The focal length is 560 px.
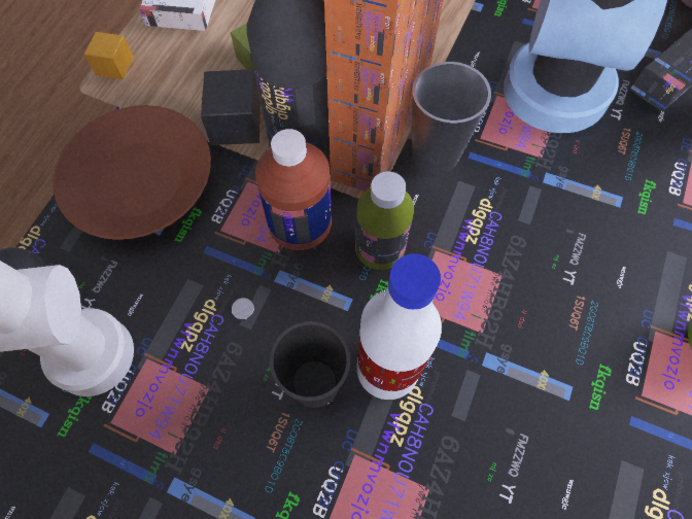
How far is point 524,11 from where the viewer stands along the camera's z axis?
745 mm

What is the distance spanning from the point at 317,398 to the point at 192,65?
476mm

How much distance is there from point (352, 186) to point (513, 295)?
206 mm

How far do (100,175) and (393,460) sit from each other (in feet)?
1.468

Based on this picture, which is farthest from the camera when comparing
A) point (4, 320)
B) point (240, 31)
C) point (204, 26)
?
point (204, 26)

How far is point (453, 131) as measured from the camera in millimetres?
555

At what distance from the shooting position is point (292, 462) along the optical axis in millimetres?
513

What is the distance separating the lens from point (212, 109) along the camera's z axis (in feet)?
2.001

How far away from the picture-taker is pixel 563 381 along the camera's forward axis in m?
0.547

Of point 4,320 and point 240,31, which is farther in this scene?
point 240,31

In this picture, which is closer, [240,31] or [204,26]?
[240,31]

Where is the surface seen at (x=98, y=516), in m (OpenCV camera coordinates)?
(-0.222, 0.230, 0.492)

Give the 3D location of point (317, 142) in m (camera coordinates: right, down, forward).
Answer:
(-0.030, -0.121, 0.584)

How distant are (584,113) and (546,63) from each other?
0.230 feet

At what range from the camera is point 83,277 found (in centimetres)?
58.7

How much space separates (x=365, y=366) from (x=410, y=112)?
1.090 feet

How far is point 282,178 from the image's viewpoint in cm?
50.1

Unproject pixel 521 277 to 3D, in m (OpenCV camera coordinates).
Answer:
(0.180, 0.019, 0.591)

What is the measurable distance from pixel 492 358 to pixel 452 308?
2.44 inches

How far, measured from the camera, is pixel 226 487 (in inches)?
19.82

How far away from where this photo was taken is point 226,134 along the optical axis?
0.639 m

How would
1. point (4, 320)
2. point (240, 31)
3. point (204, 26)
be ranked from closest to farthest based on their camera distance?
point (4, 320)
point (240, 31)
point (204, 26)
